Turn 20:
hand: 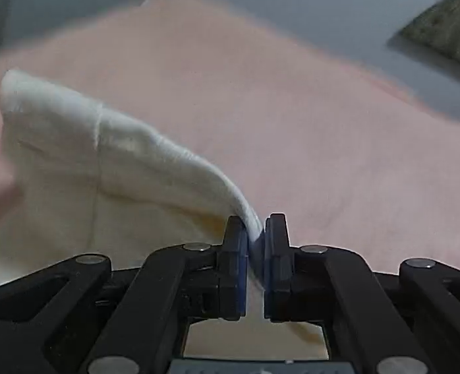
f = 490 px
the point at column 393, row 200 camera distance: 50.6 centimeters.
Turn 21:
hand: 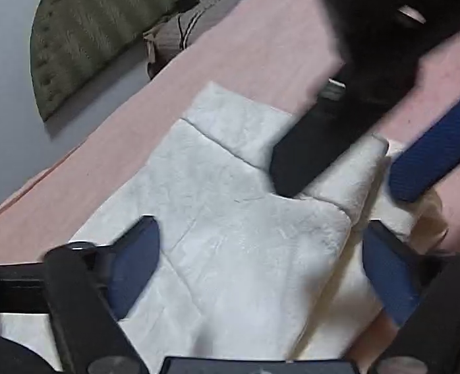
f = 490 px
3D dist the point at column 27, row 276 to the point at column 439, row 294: 8.2 centimeters.
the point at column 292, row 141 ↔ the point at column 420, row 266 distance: 5.4 centimeters.
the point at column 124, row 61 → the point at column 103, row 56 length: 7.6 centimeters.
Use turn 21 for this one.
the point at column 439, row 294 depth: 8.3 centimeters.
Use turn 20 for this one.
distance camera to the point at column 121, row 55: 51.5 centimeters.
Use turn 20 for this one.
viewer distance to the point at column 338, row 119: 60.0 centimeters.
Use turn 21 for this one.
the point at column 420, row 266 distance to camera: 9.9 centimeters.
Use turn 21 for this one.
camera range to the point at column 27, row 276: 9.5 centimeters.
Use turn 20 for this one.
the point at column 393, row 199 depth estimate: 50.5 centimeters.
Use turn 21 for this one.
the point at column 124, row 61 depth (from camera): 146.0 centimeters.
